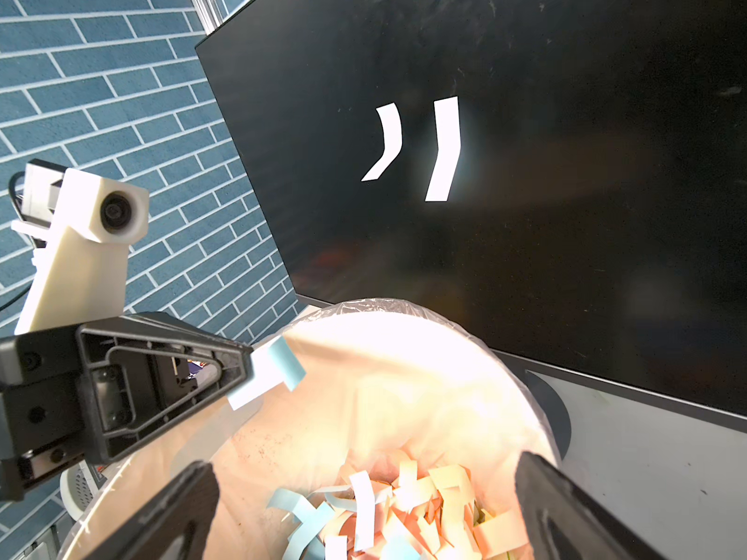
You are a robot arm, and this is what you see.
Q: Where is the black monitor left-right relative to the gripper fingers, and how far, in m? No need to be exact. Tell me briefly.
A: Approximately 0.16m to the right.
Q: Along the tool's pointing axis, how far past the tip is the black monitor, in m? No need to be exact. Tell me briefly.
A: 0.17m from the fingertips.
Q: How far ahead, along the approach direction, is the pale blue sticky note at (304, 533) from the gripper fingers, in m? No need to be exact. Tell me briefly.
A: Around 0.11m forward.
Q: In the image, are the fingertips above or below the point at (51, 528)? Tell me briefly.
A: In the image, the fingertips are above the point at (51, 528).
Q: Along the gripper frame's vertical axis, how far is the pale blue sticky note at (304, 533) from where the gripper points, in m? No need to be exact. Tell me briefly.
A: It's 0.25m down.
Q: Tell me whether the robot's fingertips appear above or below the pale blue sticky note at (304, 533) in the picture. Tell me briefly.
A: In the picture, the robot's fingertips are above the pale blue sticky note at (304, 533).
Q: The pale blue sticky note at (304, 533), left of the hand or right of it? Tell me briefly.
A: That's left.
